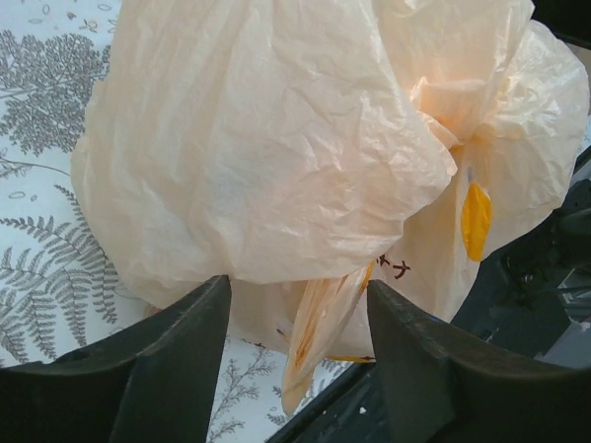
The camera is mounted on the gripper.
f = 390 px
Operator: If you push the orange tag at pixel (477, 207) toward the centre of the photo, on which side of it are you, right or left?
Robot: Right
Operator: Imagine wiping the image blank with a sideways stroke beginning at the right border. Does the orange tag at pixel (477, 207) vanish ahead of the centre point?
Robot: Yes
